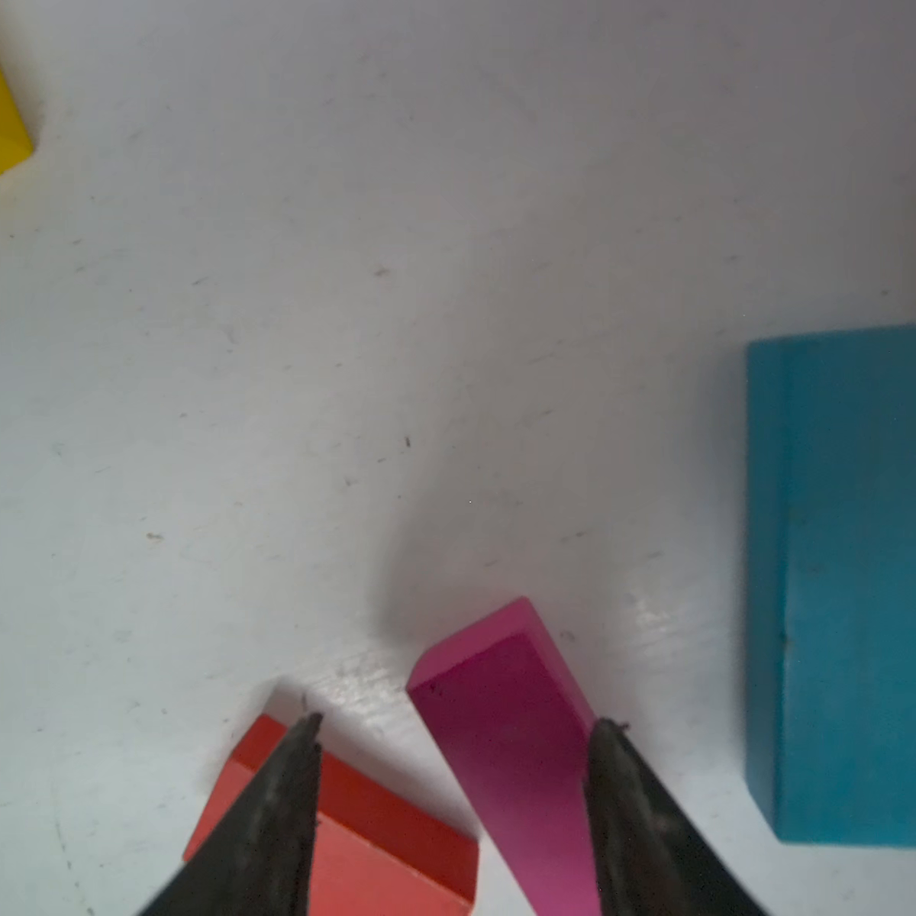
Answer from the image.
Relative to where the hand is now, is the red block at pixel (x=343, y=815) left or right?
left
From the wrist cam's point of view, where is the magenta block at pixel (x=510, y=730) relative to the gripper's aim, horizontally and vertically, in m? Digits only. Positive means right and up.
+0.008, +0.003
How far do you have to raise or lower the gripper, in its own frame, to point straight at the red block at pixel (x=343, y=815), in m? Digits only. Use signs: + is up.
-0.027
